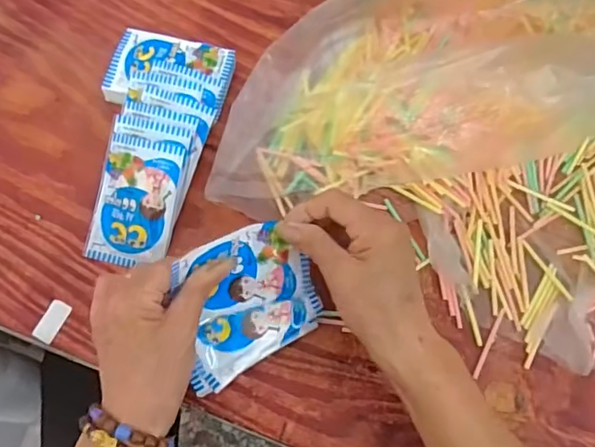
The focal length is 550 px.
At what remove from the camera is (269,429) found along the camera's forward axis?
41.2 centimetres

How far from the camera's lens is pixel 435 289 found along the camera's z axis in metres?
0.45

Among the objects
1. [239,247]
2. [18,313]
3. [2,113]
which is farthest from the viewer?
[2,113]

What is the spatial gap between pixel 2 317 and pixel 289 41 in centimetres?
32.1

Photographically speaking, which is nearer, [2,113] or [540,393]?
[540,393]

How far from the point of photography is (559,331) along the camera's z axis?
0.43 meters

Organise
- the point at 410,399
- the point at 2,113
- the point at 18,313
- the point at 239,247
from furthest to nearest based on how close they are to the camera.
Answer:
the point at 2,113, the point at 18,313, the point at 239,247, the point at 410,399

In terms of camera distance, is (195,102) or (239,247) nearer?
(239,247)

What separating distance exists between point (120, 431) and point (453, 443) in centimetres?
19.9

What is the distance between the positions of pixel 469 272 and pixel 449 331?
0.169 ft

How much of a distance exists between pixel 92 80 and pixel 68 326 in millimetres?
230

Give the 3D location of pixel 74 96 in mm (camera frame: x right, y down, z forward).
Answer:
(-207, -118, 510)

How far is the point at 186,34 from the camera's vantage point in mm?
540

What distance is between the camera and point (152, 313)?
1.125 feet

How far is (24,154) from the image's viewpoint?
48.3cm

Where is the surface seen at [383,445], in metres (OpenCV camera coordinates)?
(0.064, 0.166, 0.410)

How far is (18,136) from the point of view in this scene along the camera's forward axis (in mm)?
488

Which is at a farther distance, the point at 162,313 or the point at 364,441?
the point at 364,441

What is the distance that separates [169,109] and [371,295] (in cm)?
24.2

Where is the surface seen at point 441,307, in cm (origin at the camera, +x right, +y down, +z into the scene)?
(11.7, 6.8, 44.7)

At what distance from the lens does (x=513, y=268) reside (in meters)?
0.46

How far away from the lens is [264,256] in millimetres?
397

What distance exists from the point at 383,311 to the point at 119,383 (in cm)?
17.1
